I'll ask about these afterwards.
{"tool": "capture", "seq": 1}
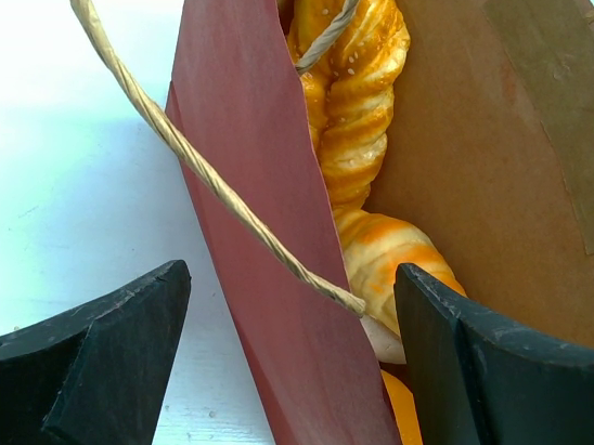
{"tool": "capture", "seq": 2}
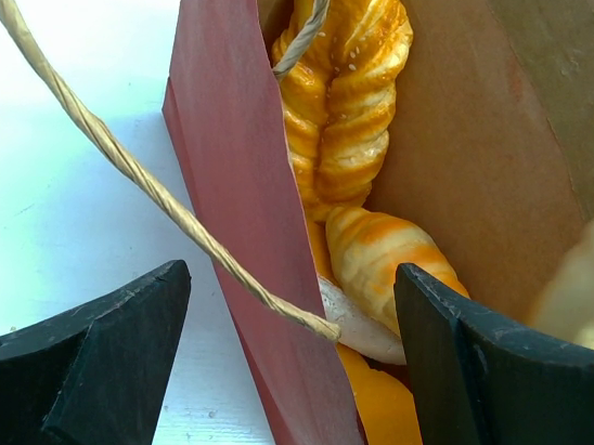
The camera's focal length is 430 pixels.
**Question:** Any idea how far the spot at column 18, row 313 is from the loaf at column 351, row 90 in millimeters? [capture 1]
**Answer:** The loaf at column 351, row 90 lies at a distance from the spot at column 18, row 313 of about 288mm.

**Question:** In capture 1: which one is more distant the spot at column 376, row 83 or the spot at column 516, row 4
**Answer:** Of the pair the spot at column 376, row 83 and the spot at column 516, row 4, the one farther out is the spot at column 376, row 83.

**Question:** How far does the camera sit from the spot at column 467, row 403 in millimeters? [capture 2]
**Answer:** The distance between the camera and the spot at column 467, row 403 comes out to 81mm.

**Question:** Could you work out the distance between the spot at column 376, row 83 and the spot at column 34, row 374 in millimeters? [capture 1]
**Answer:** Measured in 3D, the distance from the spot at column 376, row 83 to the spot at column 34, row 374 is 257mm.

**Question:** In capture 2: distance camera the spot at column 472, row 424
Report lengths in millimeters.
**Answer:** Seen from the camera, the spot at column 472, row 424 lies at a depth of 78mm.

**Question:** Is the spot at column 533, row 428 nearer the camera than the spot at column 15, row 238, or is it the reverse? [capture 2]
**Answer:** Between the spot at column 533, row 428 and the spot at column 15, row 238, the lens is nearest to the spot at column 533, row 428.

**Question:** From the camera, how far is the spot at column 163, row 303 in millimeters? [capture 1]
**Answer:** From the lens, the spot at column 163, row 303 is about 125mm away.

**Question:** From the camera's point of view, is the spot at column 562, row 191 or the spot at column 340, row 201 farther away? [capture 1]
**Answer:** Of the spot at column 340, row 201 and the spot at column 562, row 191, the more distant from the viewpoint is the spot at column 340, row 201.

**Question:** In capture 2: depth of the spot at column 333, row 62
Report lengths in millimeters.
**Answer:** The spot at column 333, row 62 appears at a camera distance of 275mm.

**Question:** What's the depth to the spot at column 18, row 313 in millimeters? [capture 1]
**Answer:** The z-distance from the camera to the spot at column 18, row 313 is 313mm.

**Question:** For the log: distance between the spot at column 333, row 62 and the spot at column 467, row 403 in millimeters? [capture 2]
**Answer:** The 3D distance between the spot at column 333, row 62 and the spot at column 467, row 403 comes to 239mm.

